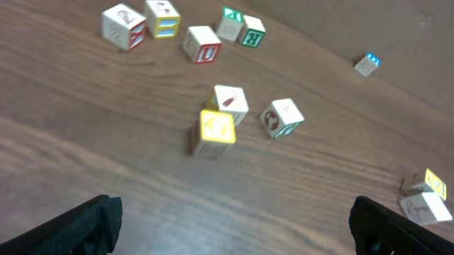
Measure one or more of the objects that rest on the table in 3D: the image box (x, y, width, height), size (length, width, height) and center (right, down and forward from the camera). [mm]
wooden alphabet block: [191, 110, 45, 48]; [33, 31, 31]; [-15, 9, 207] mm

